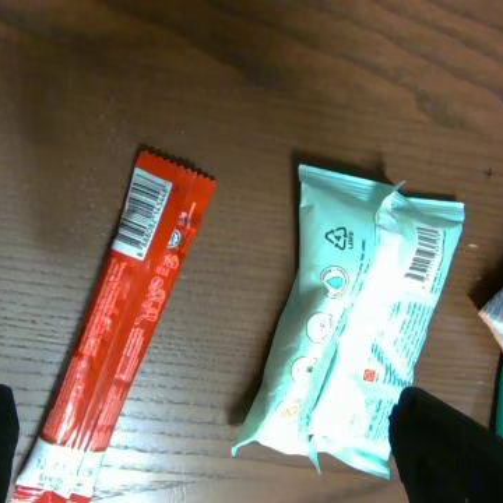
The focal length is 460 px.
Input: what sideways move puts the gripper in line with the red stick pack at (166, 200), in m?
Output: Left: 0.012 meters
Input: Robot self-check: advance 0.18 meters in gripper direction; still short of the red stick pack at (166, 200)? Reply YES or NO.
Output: NO
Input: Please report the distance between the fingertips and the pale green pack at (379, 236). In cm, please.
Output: 12.0 centimeters
